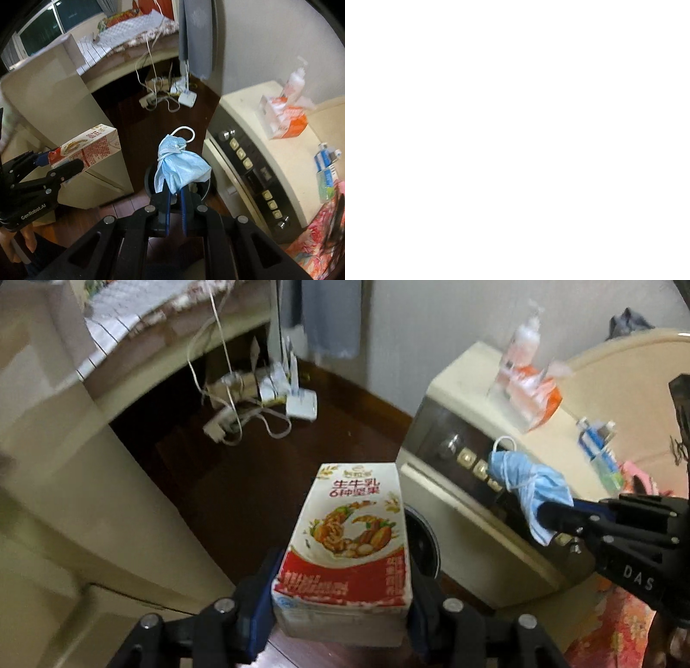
Input: Let me know the depth of the tissue pack seen at (284, 118). Answer in millimeters. Number only.
Output: 203
Input: How far does the washing machine seen at (254, 163) sit from pixel (216, 112) in millimeters? Number only.
Output: 186
Input: which is nearer, the crumpled blue face mask seen at (179, 163) or pixel (95, 198)
Output: crumpled blue face mask seen at (179, 163)
Input: Pixel (267, 209) is how far from the camera in millimeters? Number only.
Output: 272
